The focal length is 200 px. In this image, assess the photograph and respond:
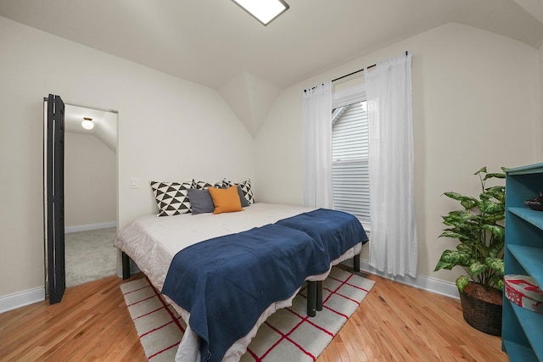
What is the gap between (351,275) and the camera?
2229mm

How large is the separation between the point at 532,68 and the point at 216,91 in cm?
332

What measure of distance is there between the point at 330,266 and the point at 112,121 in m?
3.39

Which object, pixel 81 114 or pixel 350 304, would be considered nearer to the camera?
pixel 350 304

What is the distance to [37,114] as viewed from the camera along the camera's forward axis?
1832 mm

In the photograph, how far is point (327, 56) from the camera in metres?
2.34

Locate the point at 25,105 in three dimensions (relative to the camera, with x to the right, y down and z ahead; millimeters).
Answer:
(-2188, -673, 1781)

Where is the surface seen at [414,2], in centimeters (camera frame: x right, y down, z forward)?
(116, -145, 162)

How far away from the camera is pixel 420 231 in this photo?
1981 mm

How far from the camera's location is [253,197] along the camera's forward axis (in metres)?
3.34

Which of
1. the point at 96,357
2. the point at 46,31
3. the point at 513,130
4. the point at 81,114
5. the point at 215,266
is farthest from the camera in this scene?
the point at 81,114

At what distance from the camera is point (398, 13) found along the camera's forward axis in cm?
173

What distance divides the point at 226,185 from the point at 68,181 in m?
3.56

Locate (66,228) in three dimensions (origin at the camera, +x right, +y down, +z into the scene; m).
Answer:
(-4.10, 0.95, 4.00)

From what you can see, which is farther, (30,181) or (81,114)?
(81,114)

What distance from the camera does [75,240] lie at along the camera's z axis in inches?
138

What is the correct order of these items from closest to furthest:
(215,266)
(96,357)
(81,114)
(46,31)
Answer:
(215,266) → (96,357) → (46,31) → (81,114)

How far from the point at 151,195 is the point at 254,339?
2.00 m

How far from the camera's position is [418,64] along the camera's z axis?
6.48ft

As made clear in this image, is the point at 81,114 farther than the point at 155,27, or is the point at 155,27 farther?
the point at 81,114

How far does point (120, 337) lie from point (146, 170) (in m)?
1.68

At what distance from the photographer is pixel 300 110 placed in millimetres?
2939

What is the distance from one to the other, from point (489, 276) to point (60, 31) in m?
4.18
